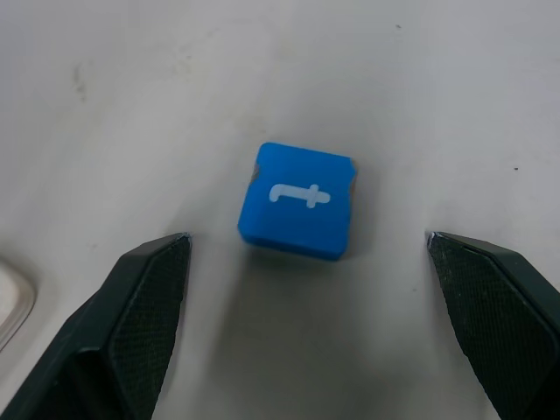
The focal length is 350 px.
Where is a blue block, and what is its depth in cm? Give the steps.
Location: (296, 210)
Opposite edges: (247, 190), (350, 210)
Apparent size = √((350 - 247)² + (210 - 190)²) = 105 px
Actual size ≈ 2.9 cm
Depth = focal length × actual size / apparent size = 350 × 2.9 / 105 = 9.7 cm
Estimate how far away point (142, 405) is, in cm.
6.8
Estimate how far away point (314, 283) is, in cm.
9.9
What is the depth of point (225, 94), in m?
0.126
